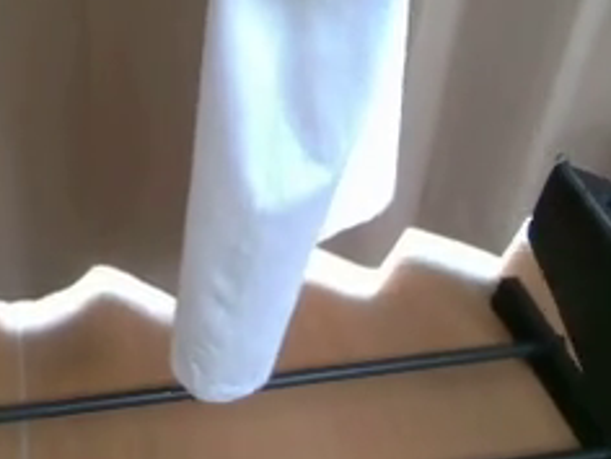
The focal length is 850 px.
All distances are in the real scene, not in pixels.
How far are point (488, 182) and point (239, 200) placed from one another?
0.711 meters

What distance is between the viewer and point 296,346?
3.663 feet

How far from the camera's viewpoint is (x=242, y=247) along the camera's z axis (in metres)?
0.560

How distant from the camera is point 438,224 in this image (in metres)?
1.254

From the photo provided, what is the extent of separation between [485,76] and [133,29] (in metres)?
0.441

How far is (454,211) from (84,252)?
1.697ft

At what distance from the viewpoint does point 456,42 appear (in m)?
1.030

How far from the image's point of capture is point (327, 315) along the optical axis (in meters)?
1.173

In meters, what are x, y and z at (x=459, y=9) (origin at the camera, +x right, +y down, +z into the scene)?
(0.167, -0.248, 0.994)

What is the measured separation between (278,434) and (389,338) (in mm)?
224

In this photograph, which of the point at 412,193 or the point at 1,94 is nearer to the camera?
the point at 1,94

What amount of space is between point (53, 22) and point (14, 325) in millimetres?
435

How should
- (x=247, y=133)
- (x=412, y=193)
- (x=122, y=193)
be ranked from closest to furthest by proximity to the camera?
(x=247, y=133)
(x=122, y=193)
(x=412, y=193)

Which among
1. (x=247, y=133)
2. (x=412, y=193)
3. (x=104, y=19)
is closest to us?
(x=247, y=133)

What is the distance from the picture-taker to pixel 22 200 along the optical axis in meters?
0.987

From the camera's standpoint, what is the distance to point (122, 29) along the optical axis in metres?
0.882

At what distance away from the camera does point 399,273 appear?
49.52 inches

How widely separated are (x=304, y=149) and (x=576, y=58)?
64.9cm

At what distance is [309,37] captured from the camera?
0.458 meters

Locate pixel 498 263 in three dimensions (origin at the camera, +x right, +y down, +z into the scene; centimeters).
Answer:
(26.8, 4.8, 127.5)

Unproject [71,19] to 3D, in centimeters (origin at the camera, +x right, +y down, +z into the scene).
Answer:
(-24.4, -21.9, 85.4)

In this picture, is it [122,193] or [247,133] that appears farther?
[122,193]
